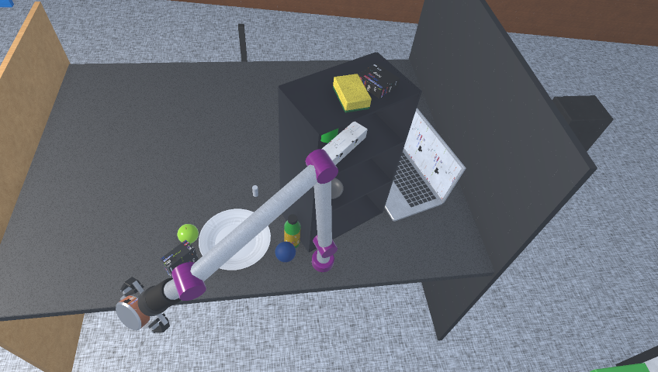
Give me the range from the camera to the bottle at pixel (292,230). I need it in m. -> 1.32 m
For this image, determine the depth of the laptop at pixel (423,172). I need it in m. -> 1.62 m
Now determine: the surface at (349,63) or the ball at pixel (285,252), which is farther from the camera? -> the ball at pixel (285,252)
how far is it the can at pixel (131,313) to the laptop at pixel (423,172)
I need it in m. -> 1.09 m
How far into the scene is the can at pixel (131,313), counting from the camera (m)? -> 1.02 m
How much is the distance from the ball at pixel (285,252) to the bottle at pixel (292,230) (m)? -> 0.07 m
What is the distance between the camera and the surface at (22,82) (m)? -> 1.51 m
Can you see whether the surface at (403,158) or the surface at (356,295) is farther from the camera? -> the surface at (356,295)
